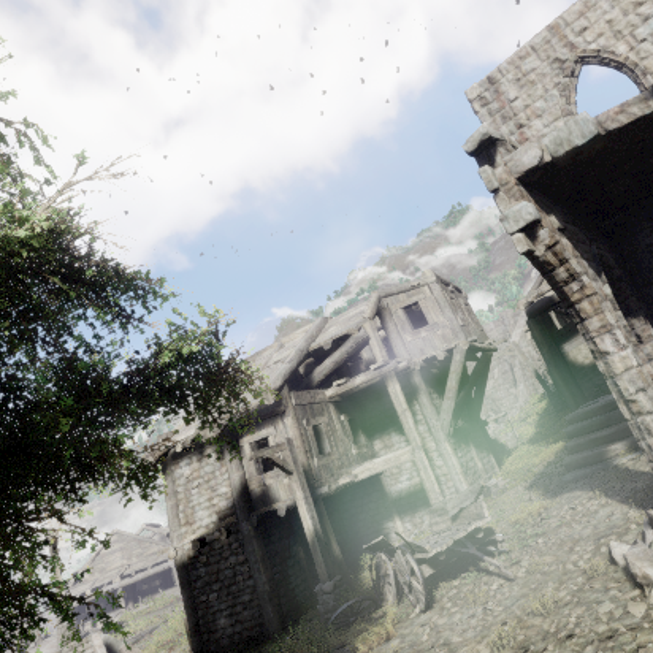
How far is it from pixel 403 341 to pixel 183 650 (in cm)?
1511

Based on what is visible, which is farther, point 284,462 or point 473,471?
point 473,471

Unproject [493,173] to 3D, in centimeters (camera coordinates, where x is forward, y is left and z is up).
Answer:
(806, -279, 255)

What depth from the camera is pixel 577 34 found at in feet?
40.3

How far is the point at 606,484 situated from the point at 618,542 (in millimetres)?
4370

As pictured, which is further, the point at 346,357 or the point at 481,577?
the point at 346,357

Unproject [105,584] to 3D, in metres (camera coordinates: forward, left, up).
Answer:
(43.63, 17.30, -20.29)

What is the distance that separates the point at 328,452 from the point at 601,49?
1361 cm

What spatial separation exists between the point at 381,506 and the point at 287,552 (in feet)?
13.0

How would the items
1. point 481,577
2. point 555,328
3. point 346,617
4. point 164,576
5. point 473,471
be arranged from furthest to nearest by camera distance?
point 164,576, point 555,328, point 473,471, point 346,617, point 481,577

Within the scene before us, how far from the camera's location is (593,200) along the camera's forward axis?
1019 centimetres

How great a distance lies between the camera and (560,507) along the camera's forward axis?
1136 centimetres

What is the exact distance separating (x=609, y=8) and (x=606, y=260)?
23.3 feet

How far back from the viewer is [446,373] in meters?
22.0

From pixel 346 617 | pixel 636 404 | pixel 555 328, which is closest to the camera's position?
pixel 636 404

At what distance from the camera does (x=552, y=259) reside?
776 centimetres

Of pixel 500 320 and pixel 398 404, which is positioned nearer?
pixel 398 404

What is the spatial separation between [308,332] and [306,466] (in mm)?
5377

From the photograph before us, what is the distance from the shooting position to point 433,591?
34.2ft

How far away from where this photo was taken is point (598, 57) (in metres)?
12.0

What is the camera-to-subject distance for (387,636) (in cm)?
941

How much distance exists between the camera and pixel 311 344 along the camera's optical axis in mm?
18001

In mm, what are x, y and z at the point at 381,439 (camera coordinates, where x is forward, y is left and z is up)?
(18803, -2077, -4106)
